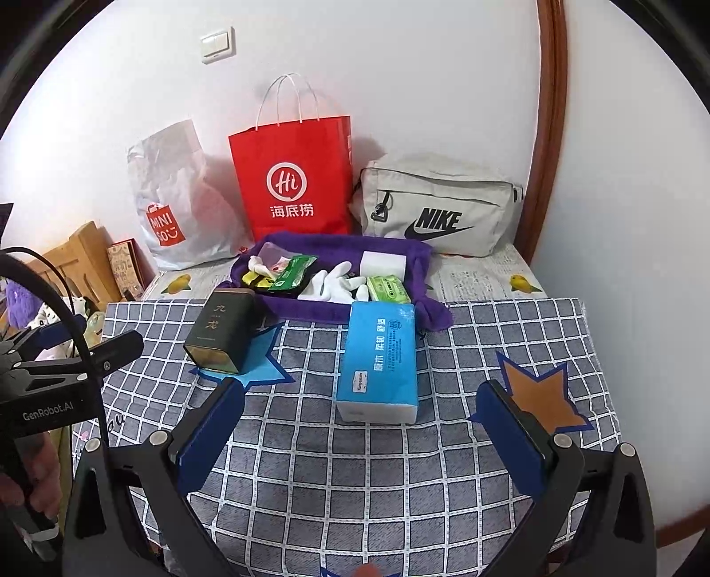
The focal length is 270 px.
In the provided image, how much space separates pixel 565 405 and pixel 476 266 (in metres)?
0.34

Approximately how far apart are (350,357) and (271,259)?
12.24 inches

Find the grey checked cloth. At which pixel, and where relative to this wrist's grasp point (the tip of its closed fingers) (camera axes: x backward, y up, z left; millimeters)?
(355, 480), offset (-126, -159, 7)

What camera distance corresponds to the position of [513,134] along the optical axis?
522 mm

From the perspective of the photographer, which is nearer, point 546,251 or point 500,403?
point 500,403

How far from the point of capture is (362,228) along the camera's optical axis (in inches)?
23.33

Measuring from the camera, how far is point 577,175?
0.45 metres

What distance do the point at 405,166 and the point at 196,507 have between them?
0.65 m

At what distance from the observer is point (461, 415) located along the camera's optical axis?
0.989 feet

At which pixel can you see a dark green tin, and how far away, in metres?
[222, 335], 0.333 metres

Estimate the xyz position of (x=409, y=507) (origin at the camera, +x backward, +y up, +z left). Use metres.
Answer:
(-0.224, -0.215, -0.051)

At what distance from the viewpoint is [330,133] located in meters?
0.43

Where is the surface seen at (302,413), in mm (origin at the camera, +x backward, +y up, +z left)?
(-313, -137, 72)

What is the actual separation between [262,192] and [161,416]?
0.46 m

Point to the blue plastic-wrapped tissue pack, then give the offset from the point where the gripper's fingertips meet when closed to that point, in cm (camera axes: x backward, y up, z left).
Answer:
(380, 359), offset (-17.6, -2.9, -2.1)

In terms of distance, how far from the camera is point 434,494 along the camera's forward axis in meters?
0.23

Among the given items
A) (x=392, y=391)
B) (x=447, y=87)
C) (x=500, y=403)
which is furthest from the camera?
(x=447, y=87)

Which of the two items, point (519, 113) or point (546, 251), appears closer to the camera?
point (519, 113)

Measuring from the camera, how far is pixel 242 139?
17.01 inches

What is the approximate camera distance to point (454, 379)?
34.4cm

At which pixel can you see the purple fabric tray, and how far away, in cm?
(325,310), 41.1 cm

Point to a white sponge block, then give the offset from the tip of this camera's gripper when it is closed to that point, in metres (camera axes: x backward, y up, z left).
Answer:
(383, 264), offset (-0.351, 0.103, -0.039)
